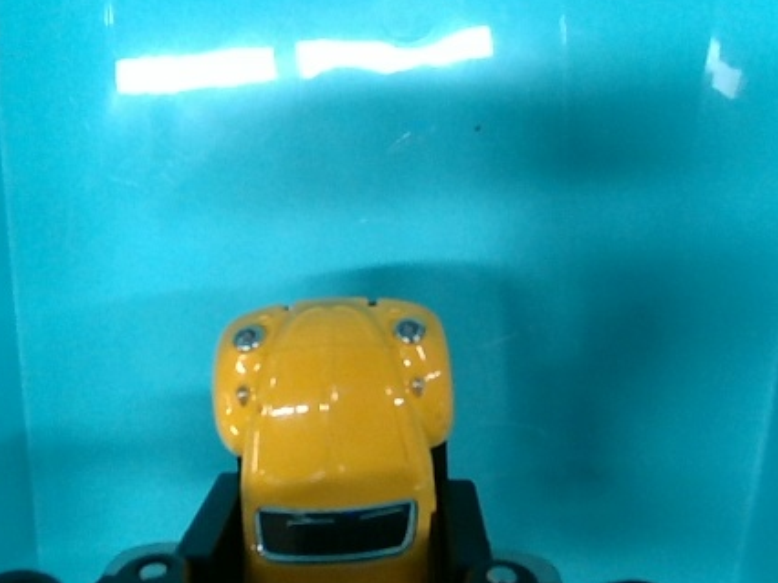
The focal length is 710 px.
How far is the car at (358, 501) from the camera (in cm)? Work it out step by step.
Real size ≈ 3.7 cm
Edge pixels: (241, 501), (435, 501)
Size in pixels = 435 - 241 = 194 px
Distance = focal length × real size / size in pixels = 710 × 3.7 / 194 = 13.5 cm
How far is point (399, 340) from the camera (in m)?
0.14
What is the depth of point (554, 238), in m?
0.19
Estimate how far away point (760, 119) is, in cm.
18.2
